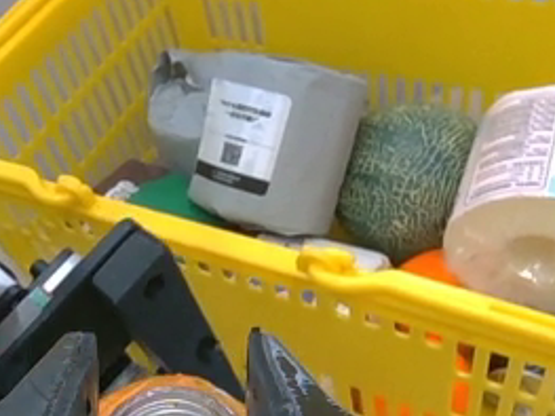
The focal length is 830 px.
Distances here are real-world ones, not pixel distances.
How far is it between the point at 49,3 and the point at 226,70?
13.8 centimetres

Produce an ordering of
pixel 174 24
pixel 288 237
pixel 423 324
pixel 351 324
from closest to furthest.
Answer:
pixel 423 324 < pixel 351 324 < pixel 288 237 < pixel 174 24

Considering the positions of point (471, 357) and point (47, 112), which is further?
point (47, 112)

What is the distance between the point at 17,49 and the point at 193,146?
151 mm

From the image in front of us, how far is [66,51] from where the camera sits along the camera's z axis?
60.4 cm

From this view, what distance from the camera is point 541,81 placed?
2.006ft

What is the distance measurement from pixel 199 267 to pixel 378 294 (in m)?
0.119

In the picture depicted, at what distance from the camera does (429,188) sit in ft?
1.916

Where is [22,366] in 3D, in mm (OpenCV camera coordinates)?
(-68, 42, 214)

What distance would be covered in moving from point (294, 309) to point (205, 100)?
0.264m

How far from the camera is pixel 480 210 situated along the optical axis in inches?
19.73

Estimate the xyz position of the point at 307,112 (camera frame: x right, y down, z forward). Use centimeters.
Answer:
(1.8, -6.1, 55.2)

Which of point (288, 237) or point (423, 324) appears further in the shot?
point (288, 237)

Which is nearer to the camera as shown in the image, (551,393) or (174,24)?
(551,393)

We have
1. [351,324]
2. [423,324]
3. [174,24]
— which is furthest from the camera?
[174,24]

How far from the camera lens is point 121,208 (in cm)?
42.8

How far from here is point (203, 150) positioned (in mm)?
576

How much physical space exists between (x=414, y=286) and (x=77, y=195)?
0.177m

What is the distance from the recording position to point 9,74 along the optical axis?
0.554 meters

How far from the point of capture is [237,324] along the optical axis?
47.9cm

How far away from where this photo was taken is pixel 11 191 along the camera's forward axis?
1.468 feet

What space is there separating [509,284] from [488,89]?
167 millimetres

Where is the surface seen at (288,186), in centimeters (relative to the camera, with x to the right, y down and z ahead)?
(0.5, -1.4, 55.8)
